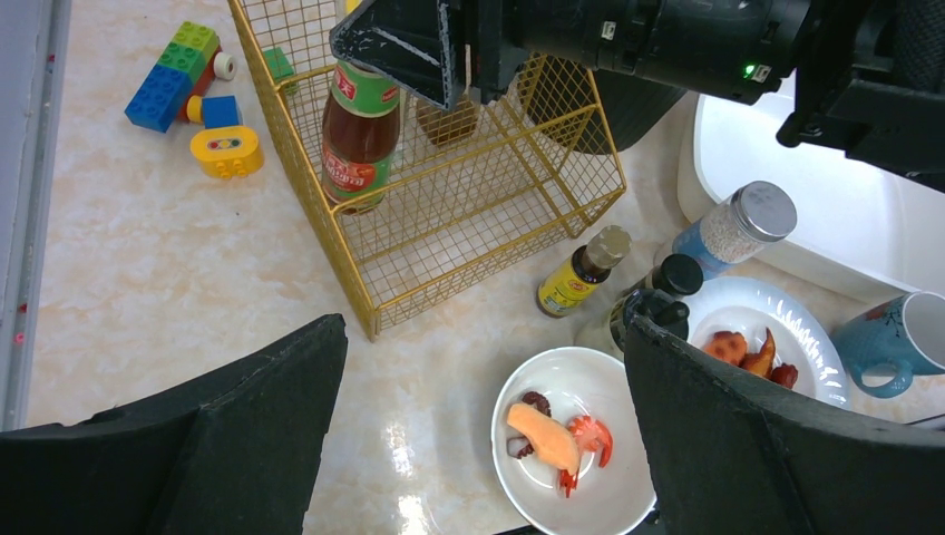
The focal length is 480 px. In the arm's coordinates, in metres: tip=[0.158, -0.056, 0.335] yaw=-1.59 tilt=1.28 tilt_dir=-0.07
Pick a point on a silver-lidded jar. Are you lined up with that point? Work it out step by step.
Silver-lidded jar: at (752, 220)
Where the gripper would land if it went straight down: (415, 427)
Error right in the picture ≈ 0.275 m
Error up in the picture ≈ 0.166 m
Picture right, in the arm's axes = (cos(yaw), sin(yaw)) = (cos(-1.59), sin(-1.59)) = (-0.019, -1.000)
Picture up, in the arm's axes = (-sin(yaw), cos(yaw)) = (1.000, -0.019)
Move = error right × picture right + error up × picture up = 0.275 × (-0.019, -1.000) + 0.166 × (1.000, -0.019) = (0.161, -0.278) m
Target = tip + move = (0.158, -0.056) + (0.161, -0.278) = (0.319, -0.334) m
Distance to move = √(0.161² + (-0.278)²) = 0.321 m
Lined up (within 0.02 m)? 0.321 ≥ 0.02, so no
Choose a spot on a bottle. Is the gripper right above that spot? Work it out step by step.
Bottle: at (575, 279)
Where the gripper would land if it went straight down: (415, 427)
Error right in the picture ≈ 0.128 m
Error up in the picture ≈ 0.119 m
Picture right, in the arm's axes = (cos(yaw), sin(yaw)) = (cos(-1.59), sin(-1.59)) = (-0.019, -1.000)
Picture up, in the arm's axes = (-sin(yaw), cos(yaw)) = (1.000, -0.019)
Move = error right × picture right + error up × picture up = 0.128 × (-0.019, -1.000) + 0.119 × (1.000, -0.019) = (0.117, -0.130) m
Target = tip + move = (0.158, -0.056) + (0.117, -0.130) = (0.275, -0.186) m
Distance to move = √(0.117² + (-0.130)²) = 0.175 m
Lined up (within 0.02 m)? 0.175 ≥ 0.02, so no
